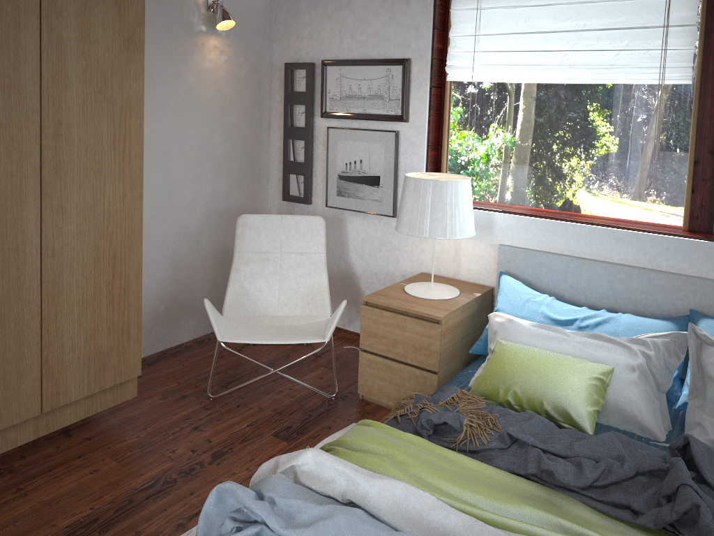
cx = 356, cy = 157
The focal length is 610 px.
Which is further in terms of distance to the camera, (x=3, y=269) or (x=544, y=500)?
(x=3, y=269)

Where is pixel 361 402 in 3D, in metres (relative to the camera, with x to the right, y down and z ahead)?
(0.02, 1.19, 2.96)

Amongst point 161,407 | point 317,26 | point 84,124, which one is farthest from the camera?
point 317,26

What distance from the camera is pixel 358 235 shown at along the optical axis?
3.71 meters

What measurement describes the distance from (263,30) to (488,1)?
148 centimetres

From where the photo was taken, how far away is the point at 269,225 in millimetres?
3457

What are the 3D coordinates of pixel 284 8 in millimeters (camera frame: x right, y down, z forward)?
(-476, -975, 3972)

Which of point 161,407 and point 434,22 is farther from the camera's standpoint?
point 434,22

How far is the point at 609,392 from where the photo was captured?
2258mm

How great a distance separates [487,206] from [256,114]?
1.60m

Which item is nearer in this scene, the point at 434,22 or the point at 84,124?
the point at 84,124

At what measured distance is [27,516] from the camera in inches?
81.3

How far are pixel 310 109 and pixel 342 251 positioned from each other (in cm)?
91

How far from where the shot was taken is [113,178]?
2470 mm

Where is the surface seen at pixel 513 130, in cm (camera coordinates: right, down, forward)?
(84, -15, 327)

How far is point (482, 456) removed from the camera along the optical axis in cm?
191

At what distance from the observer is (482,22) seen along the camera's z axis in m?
3.32

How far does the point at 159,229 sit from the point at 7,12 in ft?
5.23

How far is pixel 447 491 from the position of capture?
169cm

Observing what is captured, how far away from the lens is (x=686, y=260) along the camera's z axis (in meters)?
2.70

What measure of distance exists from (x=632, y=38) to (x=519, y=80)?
57 cm

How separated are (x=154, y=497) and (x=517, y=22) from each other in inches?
106

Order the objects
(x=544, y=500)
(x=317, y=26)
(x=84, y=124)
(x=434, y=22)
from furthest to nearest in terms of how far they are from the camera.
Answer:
1. (x=317, y=26)
2. (x=434, y=22)
3. (x=84, y=124)
4. (x=544, y=500)
